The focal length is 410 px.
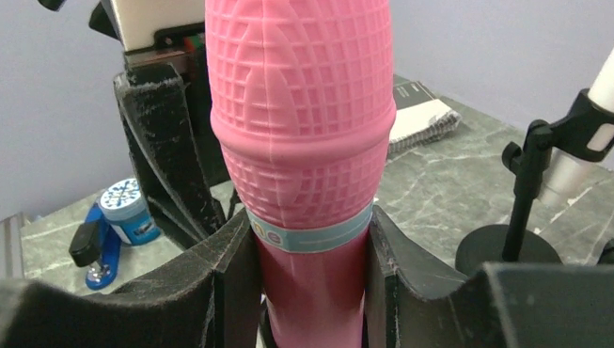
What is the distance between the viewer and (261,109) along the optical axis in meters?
0.080

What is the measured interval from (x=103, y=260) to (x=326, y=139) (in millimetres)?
541

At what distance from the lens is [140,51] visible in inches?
6.07

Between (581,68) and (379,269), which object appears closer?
(379,269)

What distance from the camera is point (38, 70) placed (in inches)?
22.90

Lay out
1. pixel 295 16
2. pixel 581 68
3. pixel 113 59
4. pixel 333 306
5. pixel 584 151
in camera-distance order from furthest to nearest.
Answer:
1. pixel 113 59
2. pixel 581 68
3. pixel 584 151
4. pixel 333 306
5. pixel 295 16

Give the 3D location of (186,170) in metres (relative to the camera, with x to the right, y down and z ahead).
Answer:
(-0.047, -0.001, 0.165)

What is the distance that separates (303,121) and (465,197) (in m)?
0.503

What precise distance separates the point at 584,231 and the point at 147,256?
1.797 feet

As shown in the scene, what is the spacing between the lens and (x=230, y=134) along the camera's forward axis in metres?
0.087

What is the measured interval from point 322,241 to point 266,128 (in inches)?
1.40

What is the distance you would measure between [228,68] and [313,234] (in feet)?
0.146

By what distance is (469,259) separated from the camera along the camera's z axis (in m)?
0.443

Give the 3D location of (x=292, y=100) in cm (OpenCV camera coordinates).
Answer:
(-0.3, -1.4, 7.8)

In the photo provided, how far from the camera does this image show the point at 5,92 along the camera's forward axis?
0.576 m

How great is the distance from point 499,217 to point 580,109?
0.727ft

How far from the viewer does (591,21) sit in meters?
0.467

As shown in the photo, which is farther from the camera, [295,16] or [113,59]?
[113,59]

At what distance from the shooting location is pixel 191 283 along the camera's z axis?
78 mm

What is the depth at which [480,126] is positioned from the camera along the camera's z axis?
0.646 meters

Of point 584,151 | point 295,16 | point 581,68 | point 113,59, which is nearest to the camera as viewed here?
point 295,16

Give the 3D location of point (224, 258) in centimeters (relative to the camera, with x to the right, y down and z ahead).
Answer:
(-1.9, 1.9, 9.6)

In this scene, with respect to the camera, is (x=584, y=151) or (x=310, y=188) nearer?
(x=310, y=188)
